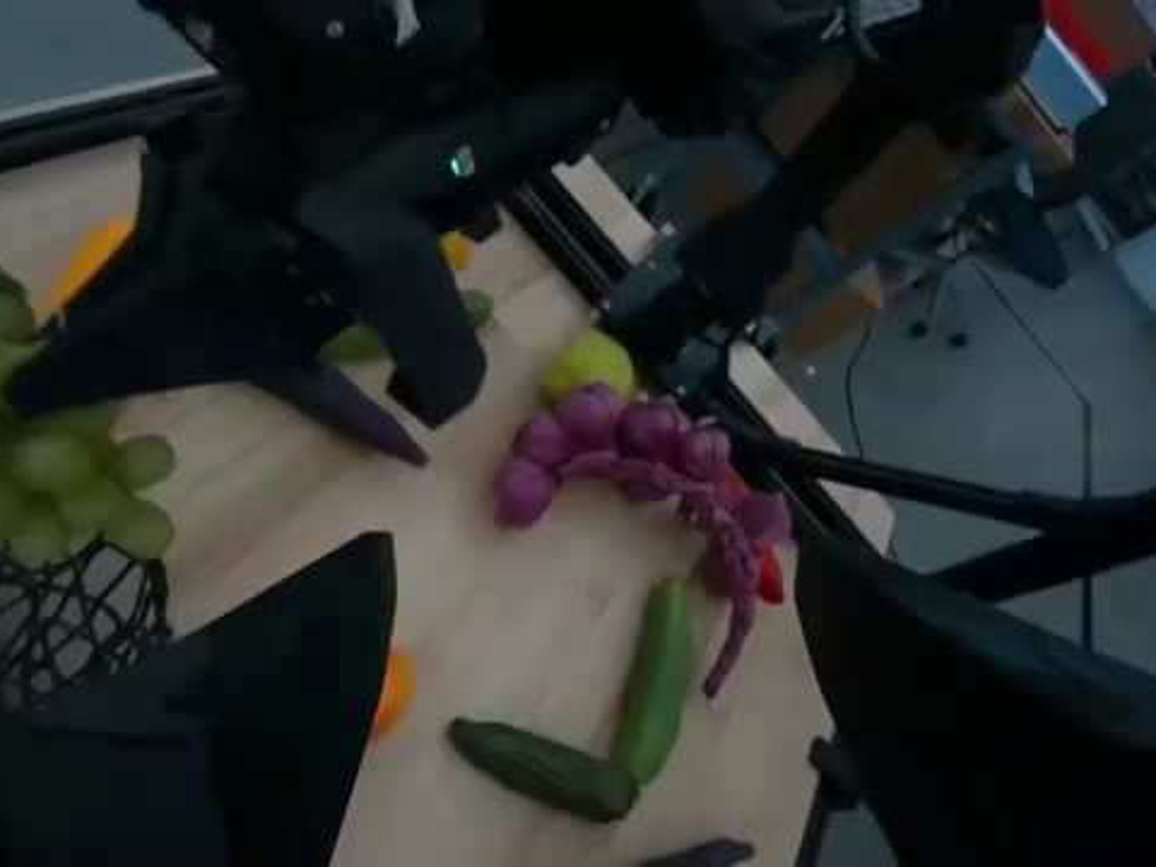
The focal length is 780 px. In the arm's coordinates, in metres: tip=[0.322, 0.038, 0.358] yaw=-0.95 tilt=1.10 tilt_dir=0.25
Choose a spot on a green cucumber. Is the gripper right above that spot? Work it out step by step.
Green cucumber: at (571, 781)
Spot straight below the gripper: below the image
Offset right in the image ≈ 0.254 m
Offset up in the image ≈ 0.068 m
Image right, in the arm's axes = (cos(yaw), sin(yaw)) = (cos(-0.95), sin(-0.95)) = (0.582, -0.813)
Image up, in the arm's axes = (-sin(yaw), cos(yaw)) = (0.813, 0.582)
Move = offset right * image right + offset up * image up = 0.254 * (0.582, -0.813) + 0.068 * (0.813, 0.582) = (0.203, -0.167) m
Goal = tip + move = (0.322, 0.038) + (0.203, -0.167) = (0.525, -0.129) m
Distance to move = sqrt(0.203^2 + (-0.167)^2) = 0.263 m
Lined up (within 0.02 m)? 0.263 >= 0.02, so no
